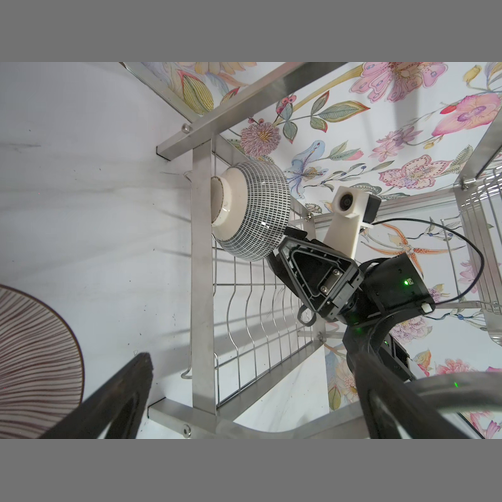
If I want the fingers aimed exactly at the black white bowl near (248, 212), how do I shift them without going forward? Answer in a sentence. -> Along its own axes, the gripper should go toward the black white bowl near (248, 212) by 0.1 in left and 0.9 in up.
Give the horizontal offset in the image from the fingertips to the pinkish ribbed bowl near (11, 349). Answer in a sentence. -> Centering the tool tip on the pinkish ribbed bowl near (11, 349) calls for a sideways translation of 5.4 in left.
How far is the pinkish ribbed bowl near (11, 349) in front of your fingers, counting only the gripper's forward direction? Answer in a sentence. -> The approach-axis offset between the TCP and the pinkish ribbed bowl near (11, 349) is 0.9 in.
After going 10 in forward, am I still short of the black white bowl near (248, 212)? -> No.
